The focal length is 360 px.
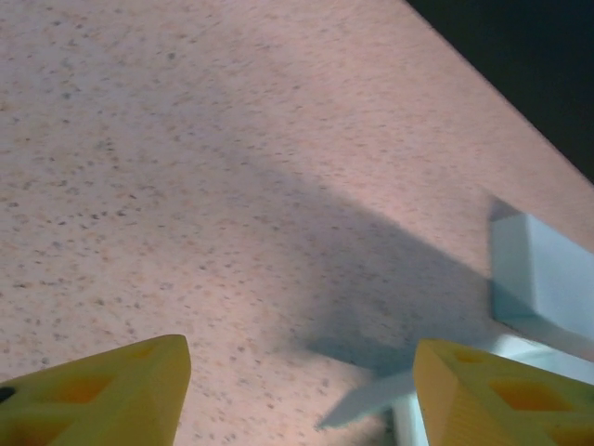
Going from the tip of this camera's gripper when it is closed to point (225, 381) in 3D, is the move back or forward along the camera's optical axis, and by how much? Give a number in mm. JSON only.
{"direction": "forward", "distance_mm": 108}

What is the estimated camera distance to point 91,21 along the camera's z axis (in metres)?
0.21

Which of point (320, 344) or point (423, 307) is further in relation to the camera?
point (423, 307)

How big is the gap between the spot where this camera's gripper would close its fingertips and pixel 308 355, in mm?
149

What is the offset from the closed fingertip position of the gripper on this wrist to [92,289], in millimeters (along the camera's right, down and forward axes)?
(-103, -1, 85)

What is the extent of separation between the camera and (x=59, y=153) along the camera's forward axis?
0.18m

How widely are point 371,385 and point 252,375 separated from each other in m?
0.09

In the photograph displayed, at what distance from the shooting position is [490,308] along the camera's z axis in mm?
352

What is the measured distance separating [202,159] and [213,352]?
0.379ft

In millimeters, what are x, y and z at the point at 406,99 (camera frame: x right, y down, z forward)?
(109, -122, 358)

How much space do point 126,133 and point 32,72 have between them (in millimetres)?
53

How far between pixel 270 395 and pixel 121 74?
0.685 ft

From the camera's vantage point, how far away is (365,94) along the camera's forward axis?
326 mm

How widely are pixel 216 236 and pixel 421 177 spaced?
21.3cm

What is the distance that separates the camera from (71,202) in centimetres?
18.2

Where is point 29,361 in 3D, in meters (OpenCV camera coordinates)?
(-0.119, 0.062, 0.158)

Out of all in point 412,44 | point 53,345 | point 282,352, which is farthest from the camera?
point 412,44

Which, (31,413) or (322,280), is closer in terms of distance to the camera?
(31,413)

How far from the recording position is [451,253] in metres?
0.34

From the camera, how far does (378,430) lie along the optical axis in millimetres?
248

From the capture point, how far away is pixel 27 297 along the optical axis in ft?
0.54

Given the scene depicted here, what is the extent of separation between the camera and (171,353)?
0.08 m

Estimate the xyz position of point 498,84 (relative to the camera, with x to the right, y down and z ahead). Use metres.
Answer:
(0.262, -0.180, 0.465)

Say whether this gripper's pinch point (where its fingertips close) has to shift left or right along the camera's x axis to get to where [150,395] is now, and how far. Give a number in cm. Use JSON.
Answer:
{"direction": "left", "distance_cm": 3.1}

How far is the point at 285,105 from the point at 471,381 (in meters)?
0.24

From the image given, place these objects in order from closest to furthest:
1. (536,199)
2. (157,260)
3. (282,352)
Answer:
(157,260)
(282,352)
(536,199)

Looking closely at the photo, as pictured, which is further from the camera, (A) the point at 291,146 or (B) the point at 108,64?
(A) the point at 291,146
